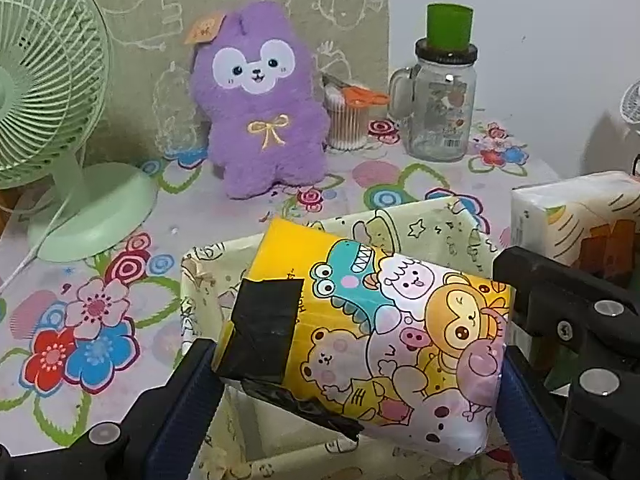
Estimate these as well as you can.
### Which is the far one, the purple plush or the yellow cartoon-print fabric box at (x=302, y=468)?
purple plush

### For a 9.5 in opening, is the purple plush narrow enough?
Yes

